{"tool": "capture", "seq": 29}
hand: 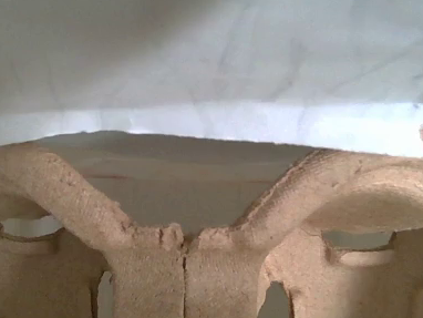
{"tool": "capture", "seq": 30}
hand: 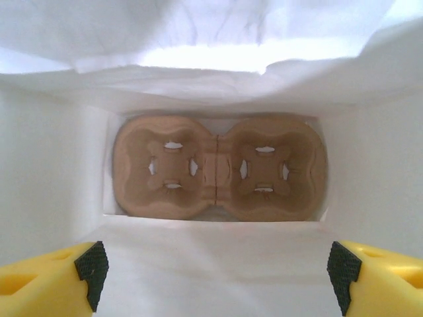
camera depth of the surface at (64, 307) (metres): 0.071
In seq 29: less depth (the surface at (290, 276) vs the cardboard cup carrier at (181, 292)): cardboard cup carrier at (181, 292)
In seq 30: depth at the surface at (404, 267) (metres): 0.070
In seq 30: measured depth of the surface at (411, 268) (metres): 0.070
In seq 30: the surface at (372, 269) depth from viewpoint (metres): 0.070
